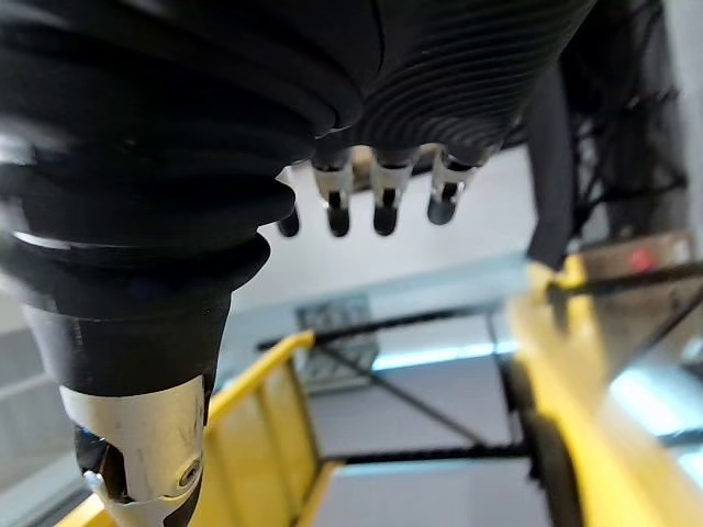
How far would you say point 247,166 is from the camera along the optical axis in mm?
63

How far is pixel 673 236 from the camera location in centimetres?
118.3

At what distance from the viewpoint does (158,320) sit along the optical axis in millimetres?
65

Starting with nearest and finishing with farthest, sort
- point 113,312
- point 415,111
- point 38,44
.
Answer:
point 38,44, point 113,312, point 415,111

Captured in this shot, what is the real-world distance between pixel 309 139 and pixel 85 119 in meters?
0.037

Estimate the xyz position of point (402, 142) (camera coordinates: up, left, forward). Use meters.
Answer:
(0.040, -0.017, 0.099)

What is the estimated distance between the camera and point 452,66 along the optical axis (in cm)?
6.8

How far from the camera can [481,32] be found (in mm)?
61

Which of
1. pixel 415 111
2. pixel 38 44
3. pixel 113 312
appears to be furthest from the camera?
pixel 415 111

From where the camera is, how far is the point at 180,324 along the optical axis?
6.9cm

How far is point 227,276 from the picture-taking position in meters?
0.070

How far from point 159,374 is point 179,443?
0.023 meters

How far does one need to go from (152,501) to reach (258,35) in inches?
4.14

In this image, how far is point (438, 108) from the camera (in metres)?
0.083

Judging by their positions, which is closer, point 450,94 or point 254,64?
point 254,64

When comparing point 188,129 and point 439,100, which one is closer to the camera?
point 188,129

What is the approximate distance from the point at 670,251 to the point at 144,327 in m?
1.661

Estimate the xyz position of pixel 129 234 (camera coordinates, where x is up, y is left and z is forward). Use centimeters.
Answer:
(0.7, 3.5, 5.4)

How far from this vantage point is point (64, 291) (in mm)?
58

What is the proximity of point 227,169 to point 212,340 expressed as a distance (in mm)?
40

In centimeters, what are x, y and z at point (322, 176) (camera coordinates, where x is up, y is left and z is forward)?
(4.1, 0.9, 13.6)
